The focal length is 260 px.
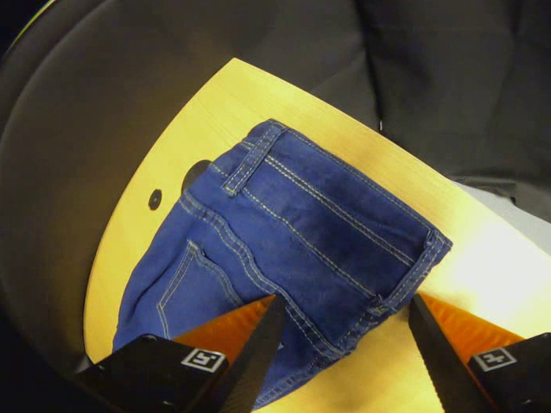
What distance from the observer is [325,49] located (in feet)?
0.771

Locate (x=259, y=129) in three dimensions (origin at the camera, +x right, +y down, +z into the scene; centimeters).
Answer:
(-1.3, -6.2, 17.6)

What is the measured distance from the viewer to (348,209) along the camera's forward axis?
146mm

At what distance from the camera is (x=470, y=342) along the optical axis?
2.27 inches

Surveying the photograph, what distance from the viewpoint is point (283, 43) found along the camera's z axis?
0.200 metres

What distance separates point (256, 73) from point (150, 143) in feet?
0.462

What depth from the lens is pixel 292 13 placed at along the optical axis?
0.166 metres

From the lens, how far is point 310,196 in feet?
0.508

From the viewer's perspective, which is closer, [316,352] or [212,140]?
[316,352]

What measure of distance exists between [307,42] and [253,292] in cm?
26.6

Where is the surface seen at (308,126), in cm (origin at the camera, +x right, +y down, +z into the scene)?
(2.2, -6.6, 17.5)

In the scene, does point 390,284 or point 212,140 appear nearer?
point 390,284

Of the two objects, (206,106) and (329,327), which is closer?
(329,327)

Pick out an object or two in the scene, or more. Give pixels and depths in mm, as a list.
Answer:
- waist (307,215): 154 mm
- table (204,106): 232 mm

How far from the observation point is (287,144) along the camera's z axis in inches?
6.51

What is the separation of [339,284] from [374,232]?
0.040 metres

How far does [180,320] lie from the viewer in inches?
6.13

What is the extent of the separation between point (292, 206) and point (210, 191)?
0.205ft
